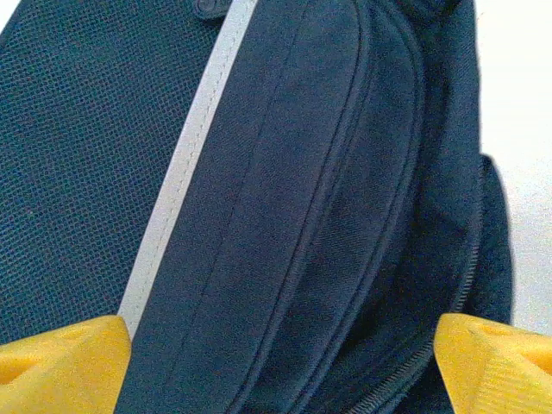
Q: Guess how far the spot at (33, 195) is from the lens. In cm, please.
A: ~13.6 centimeters
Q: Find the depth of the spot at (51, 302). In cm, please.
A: ~13.3 centimeters
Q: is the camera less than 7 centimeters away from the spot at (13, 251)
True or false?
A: false
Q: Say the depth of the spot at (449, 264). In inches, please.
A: ~5.1 inches
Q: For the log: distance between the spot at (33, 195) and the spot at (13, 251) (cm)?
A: ~2.4 centimeters
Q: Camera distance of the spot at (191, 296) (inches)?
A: ~5.1 inches
